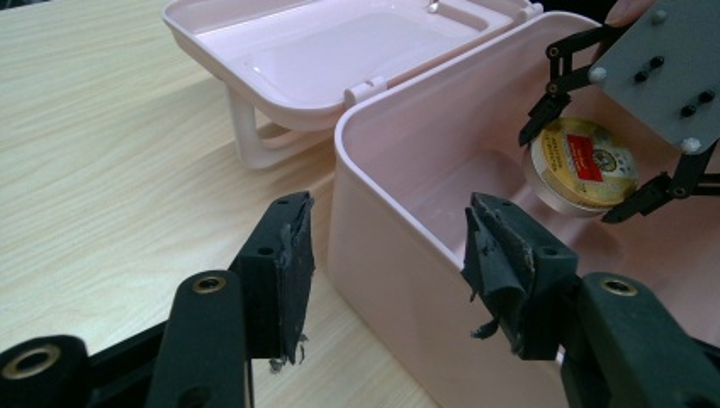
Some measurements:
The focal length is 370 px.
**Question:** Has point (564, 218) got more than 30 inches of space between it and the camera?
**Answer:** No

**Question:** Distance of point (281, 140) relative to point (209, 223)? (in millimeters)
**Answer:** About 78 millimeters

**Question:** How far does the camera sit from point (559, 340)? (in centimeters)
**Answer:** About 7.6 centimeters

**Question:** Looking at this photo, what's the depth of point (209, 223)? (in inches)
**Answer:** About 10.3 inches

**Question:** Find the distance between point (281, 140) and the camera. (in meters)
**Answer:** About 0.269 meters

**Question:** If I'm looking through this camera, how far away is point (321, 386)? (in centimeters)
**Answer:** About 21.1 centimeters

